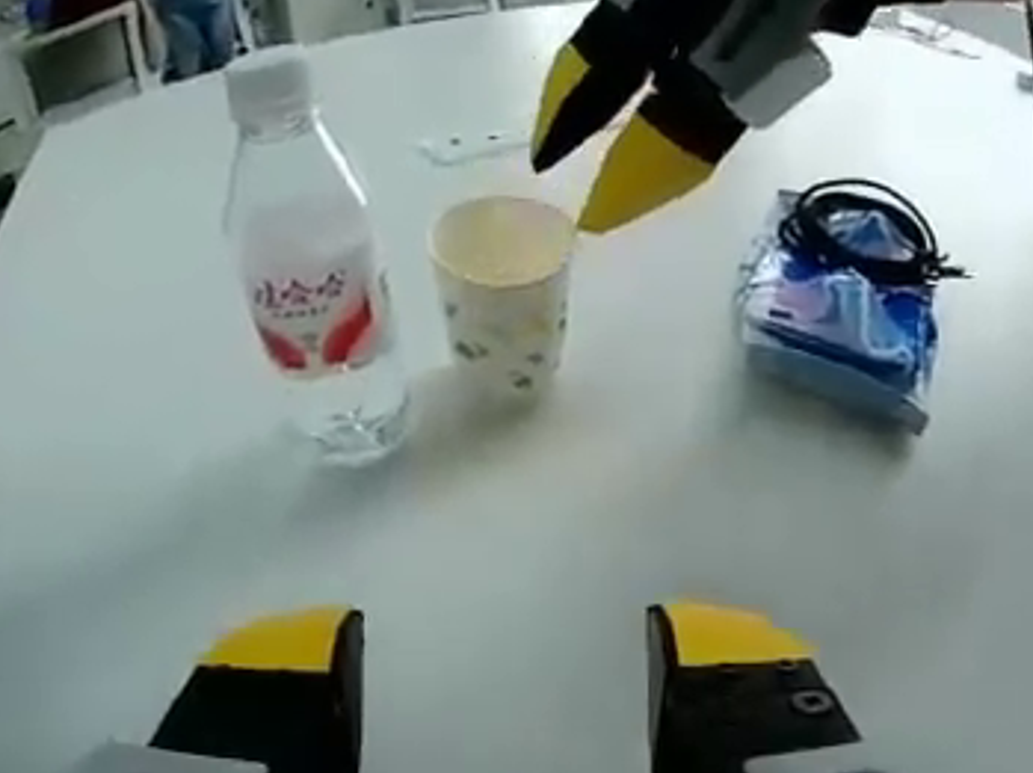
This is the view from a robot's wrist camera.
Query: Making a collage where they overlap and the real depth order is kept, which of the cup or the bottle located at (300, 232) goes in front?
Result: the bottle
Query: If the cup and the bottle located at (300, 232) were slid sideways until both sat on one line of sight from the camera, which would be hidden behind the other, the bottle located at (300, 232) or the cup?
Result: the cup
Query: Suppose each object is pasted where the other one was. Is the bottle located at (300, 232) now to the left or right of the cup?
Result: right
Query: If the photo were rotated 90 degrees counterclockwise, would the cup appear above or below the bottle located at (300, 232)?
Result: above
